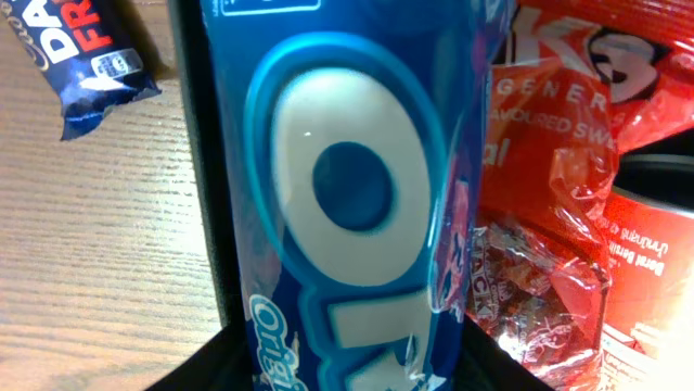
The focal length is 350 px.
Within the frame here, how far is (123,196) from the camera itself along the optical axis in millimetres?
152

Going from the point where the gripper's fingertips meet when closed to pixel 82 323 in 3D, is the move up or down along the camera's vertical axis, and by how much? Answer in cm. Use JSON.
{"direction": "down", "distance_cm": 3.2}

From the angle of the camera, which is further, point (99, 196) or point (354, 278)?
point (99, 196)

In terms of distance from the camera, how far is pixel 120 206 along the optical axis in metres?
0.154

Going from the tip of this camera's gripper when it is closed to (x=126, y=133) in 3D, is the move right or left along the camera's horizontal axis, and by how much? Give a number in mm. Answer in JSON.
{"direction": "left", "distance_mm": 89}

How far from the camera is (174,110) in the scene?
0.452 ft

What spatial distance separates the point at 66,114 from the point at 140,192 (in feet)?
0.133

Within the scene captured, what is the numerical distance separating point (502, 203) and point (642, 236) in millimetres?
49

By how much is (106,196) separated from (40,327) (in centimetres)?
9.1

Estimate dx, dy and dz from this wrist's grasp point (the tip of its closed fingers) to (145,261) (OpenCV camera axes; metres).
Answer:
(-0.096, -0.003, 0.070)

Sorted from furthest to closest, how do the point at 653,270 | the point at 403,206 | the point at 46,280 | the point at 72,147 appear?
the point at 46,280, the point at 72,147, the point at 653,270, the point at 403,206

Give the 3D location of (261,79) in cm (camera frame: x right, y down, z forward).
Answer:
(-1.3, -1.7, 5.0)

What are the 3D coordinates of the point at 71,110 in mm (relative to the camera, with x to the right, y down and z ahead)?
(-98, -30, 122)

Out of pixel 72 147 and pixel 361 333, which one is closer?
pixel 361 333

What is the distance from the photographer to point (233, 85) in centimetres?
5.1

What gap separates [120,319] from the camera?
17.9cm

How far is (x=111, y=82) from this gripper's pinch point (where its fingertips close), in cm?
10.9

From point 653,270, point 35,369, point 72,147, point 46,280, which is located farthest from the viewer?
point 35,369

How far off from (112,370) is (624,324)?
243 millimetres

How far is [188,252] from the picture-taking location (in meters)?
0.164

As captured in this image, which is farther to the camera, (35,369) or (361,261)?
(35,369)

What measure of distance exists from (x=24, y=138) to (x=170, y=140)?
5.8cm

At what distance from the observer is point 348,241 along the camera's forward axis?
0.057 meters

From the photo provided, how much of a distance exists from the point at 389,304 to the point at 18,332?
0.728ft

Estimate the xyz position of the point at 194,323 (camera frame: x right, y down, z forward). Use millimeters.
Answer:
(-80, 66, 181)

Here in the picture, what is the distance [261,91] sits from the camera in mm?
51

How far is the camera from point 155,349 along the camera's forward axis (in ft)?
0.617
